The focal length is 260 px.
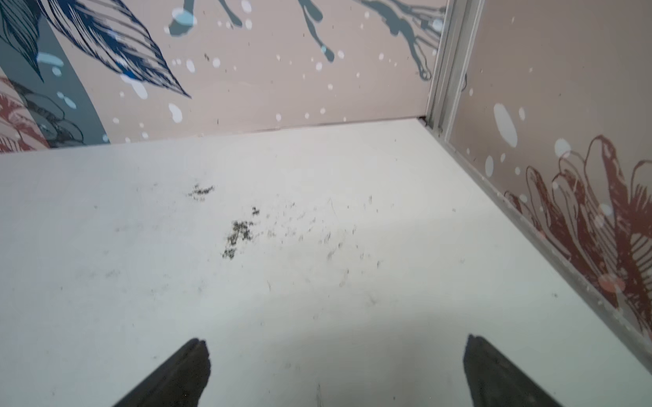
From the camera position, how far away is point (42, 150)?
16.03 inches

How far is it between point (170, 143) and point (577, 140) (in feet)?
1.70

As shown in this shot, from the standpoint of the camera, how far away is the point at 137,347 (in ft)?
0.64

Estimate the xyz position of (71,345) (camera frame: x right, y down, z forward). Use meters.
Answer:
(-0.181, 0.095, 0.199)

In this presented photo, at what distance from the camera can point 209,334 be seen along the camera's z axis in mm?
200

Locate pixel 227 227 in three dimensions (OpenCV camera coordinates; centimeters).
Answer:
(-10.2, 2.3, 28.0)

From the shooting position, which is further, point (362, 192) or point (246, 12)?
point (246, 12)

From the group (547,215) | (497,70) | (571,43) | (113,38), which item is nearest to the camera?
(571,43)

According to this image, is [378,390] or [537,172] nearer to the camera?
[378,390]

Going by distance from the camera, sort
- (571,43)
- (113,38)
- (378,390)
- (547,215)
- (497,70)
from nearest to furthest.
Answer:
(378,390)
(571,43)
(547,215)
(497,70)
(113,38)

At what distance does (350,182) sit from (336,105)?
196 millimetres

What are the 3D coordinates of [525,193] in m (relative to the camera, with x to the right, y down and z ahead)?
(0.256, -0.012, 0.328)

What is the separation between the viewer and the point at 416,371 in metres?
0.18

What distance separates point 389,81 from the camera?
1.489ft

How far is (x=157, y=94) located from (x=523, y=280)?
1.734 ft

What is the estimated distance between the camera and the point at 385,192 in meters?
0.31

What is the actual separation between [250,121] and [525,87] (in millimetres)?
404

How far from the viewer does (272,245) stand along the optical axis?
0.854 feet

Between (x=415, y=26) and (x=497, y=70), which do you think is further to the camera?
(x=415, y=26)

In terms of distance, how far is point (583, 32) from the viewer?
0.23 meters

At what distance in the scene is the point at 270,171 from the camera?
13.86 inches

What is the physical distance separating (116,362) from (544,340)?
0.989 feet

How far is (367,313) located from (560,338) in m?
0.14
